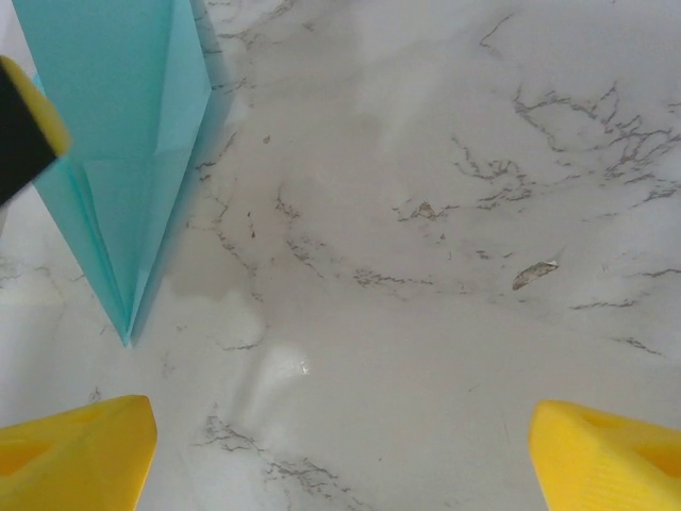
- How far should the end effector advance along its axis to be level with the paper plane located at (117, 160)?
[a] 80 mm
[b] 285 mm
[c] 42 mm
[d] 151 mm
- [d]
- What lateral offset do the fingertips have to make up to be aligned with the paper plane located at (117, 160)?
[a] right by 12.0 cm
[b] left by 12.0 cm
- [b]
